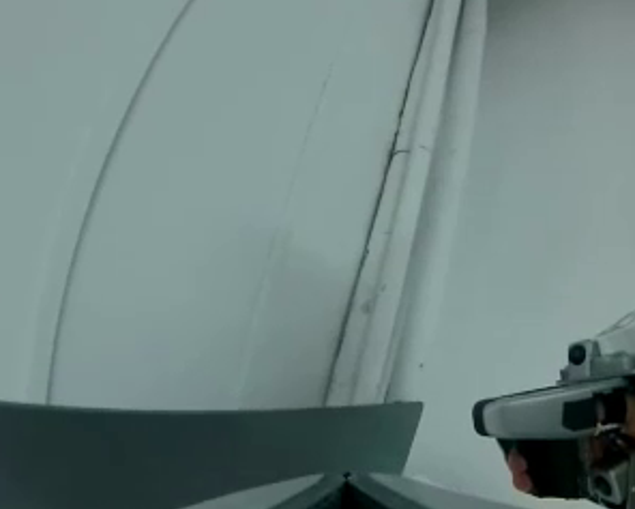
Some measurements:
the depth at pixel (314,200) (centimetres)?
68.3
Which of these is closer to the viewer: pixel (161,306) or pixel (408,78)?
pixel (161,306)
Does pixel (432,48) lie farther from the camera than pixel (483,185)? (yes/no)
no
What's farther from the viewpoint: pixel (290,254) or pixel (608,439)?
pixel (290,254)
Quick check: how far is pixel (314,200) from pixel (408,78) (centimetres)?
58.4
Give the 3D distance separating pixel (483,185) and pixel (608,439). In centimetres, please.
118.4
